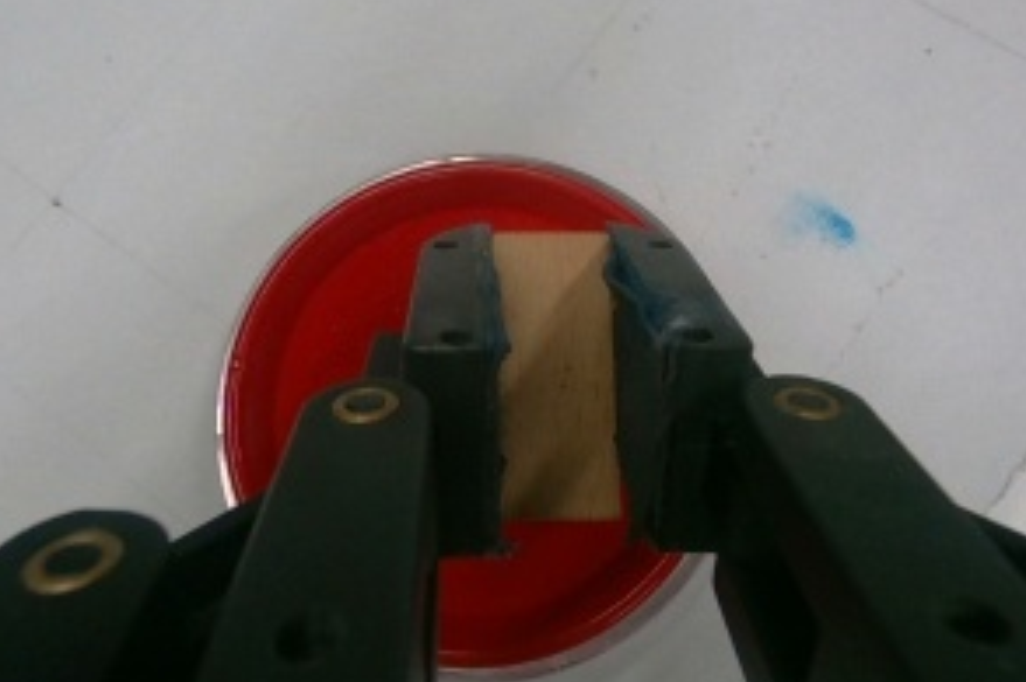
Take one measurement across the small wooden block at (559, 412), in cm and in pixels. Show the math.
Real size ≈ 3.9 cm
Endpoints: (554, 231), (562, 517)
Size in pixels = √((562 − 554)² + (517 − 231)²) = 286 px
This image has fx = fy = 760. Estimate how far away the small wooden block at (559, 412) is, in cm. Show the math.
Depth = focal length × real size / size in pixels = 760 × 3.9 / 286 = 10.4 cm
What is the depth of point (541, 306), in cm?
10.4
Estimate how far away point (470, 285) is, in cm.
9.3
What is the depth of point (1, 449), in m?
0.13
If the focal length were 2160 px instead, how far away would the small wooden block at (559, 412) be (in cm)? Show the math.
Depth = focal length × real size / size in pixels = 2160 × 3.9 / 286 = 29.5 cm
